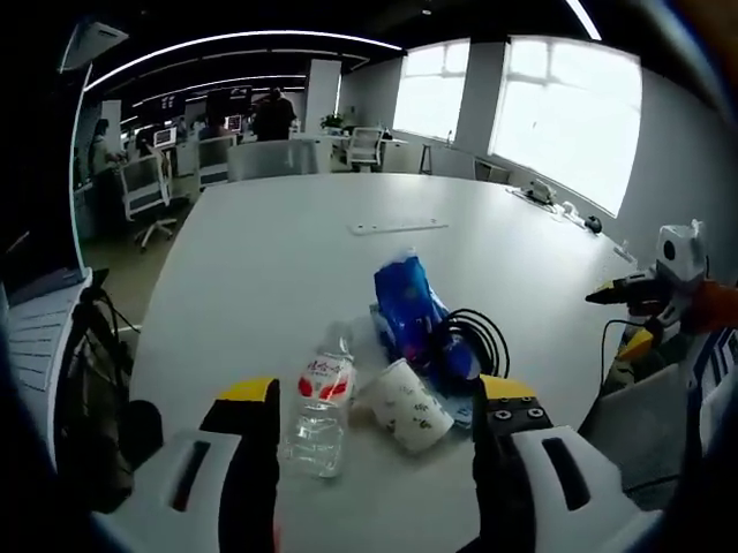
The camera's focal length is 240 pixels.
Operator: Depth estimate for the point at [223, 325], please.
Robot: From the lens, the point at [223, 325] is about 29.1 centimetres away.
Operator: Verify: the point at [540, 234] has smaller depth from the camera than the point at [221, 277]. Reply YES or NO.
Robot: NO.
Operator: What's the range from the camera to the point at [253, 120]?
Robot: Measured from the camera, the point at [253, 120] is 210.9 centimetres away.
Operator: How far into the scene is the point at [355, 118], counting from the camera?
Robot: The distance from the camera to the point at [355, 118] is 521.6 centimetres.
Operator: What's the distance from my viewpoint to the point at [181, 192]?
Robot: Measured from the camera, the point at [181, 192] is 262.3 centimetres away.
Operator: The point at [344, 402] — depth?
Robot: Judging by eye, the point at [344, 402] is 19.1 centimetres from the camera.
